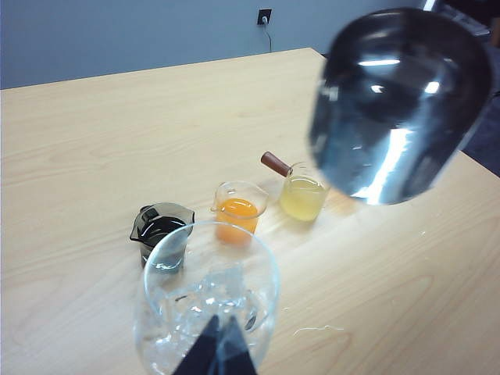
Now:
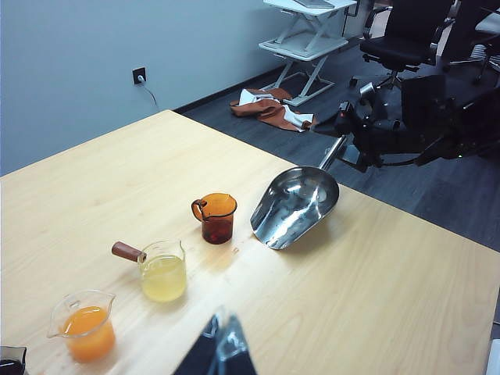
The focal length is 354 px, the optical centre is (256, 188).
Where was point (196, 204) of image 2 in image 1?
hidden
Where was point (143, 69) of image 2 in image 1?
[269, 11]
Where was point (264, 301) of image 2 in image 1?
[394, 252]
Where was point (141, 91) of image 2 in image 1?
[261, 33]
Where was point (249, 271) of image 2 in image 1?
[381, 220]
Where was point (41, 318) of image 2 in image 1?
[191, 197]
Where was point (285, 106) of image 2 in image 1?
hidden
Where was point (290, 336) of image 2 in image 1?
[418, 291]
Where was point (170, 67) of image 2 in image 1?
[296, 15]
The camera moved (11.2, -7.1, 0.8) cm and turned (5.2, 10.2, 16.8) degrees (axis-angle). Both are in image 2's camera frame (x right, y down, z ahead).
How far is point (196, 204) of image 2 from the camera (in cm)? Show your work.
Match in image 1: hidden, so can't triangulate
Estimated depth ≈ 56.7 cm
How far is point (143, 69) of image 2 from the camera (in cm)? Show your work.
Match in image 1: (269, 11)
Lens distortion: small
Without the rotation = (269, 11) rotated by (-5.2, -10.2, -16.8) degrees = (161, 59)
Parallax in x = 161 − 143 = 18 px
Pixels from centre = 161 − 256 = -95 px
Depth = (focal length × move right − pixels from centre × move ahead) / parallax = (354 × 11.2 − (-95) × 0.8) / 18 = (3964.8 − (-76)) / 18 = 4040.8 / 18 = 224.5 cm
